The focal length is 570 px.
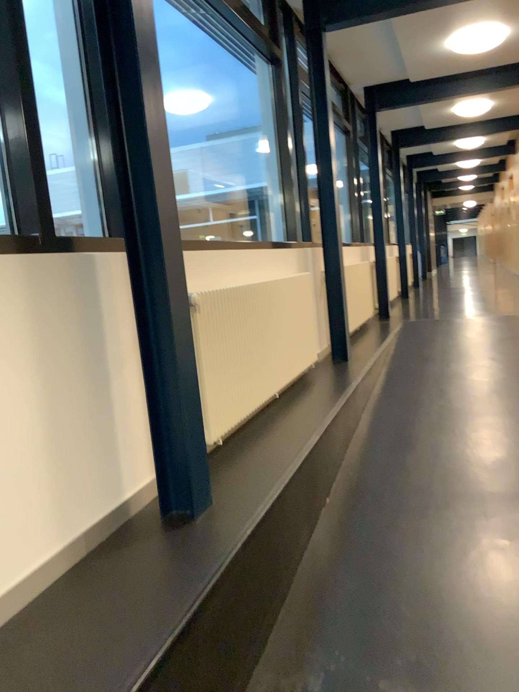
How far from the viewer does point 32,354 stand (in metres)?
1.81

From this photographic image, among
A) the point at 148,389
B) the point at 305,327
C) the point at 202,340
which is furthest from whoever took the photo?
the point at 305,327

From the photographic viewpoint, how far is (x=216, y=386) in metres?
2.89

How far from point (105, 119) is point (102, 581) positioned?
177 cm

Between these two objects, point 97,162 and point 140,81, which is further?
point 97,162

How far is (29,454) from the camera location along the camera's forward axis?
178 cm

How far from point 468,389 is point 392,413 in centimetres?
76

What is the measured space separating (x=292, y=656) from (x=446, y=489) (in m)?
1.42

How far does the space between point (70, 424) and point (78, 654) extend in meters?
0.75

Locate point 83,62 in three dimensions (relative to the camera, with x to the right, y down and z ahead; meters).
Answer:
(-0.72, -1.15, 2.38)

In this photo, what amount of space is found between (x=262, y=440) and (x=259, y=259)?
55.8 inches

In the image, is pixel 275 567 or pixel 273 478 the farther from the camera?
pixel 273 478

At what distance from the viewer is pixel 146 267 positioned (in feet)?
7.13

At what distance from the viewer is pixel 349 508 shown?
3053 millimetres

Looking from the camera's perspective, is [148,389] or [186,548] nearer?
[186,548]

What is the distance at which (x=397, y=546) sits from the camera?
8.74 ft

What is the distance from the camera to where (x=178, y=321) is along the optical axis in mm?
2166

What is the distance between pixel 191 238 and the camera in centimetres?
304

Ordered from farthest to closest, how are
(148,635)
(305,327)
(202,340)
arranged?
(305,327)
(202,340)
(148,635)

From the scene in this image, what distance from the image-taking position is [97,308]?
2.18m

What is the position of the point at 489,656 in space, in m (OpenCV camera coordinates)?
(0.79, 1.09, 1.97)

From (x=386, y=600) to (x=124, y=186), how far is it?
6.47 ft

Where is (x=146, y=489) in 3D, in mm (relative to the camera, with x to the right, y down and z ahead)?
(-475, 638, 2426)
